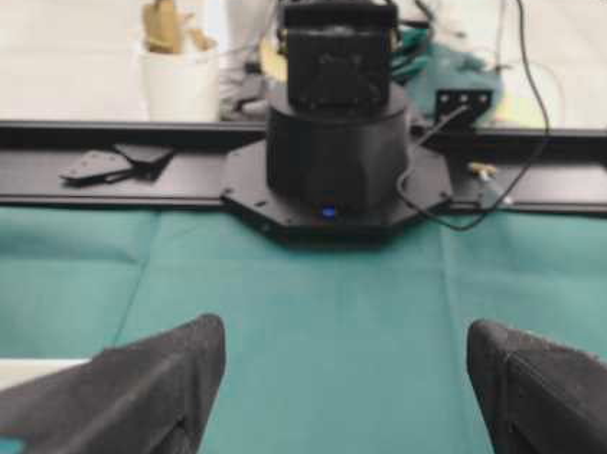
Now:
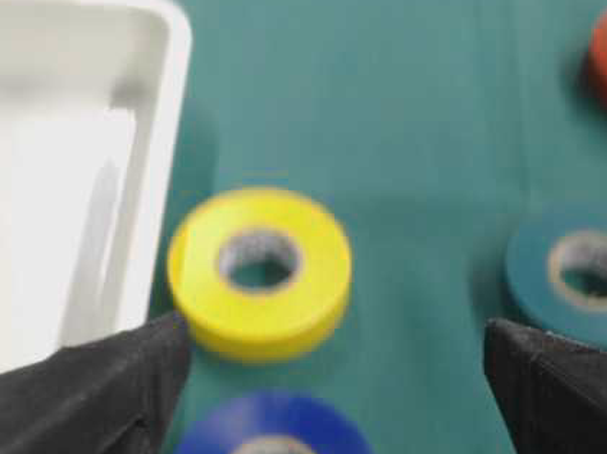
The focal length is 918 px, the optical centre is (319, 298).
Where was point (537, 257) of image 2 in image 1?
out of view
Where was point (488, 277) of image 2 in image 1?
out of view
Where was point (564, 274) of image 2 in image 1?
out of view
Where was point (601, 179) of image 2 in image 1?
out of view
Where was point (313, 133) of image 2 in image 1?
out of view
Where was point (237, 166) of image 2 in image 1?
out of view
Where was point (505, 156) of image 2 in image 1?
out of view
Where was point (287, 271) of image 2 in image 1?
out of view
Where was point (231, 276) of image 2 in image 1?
out of view
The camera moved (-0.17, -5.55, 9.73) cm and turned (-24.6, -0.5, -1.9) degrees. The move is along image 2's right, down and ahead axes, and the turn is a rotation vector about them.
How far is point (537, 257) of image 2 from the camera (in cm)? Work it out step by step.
In image 1: out of view, so can't triangulate
Depth ≈ 38.2 cm
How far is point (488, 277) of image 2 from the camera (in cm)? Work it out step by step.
In image 1: out of view, so can't triangulate
Depth ≈ 39.5 cm
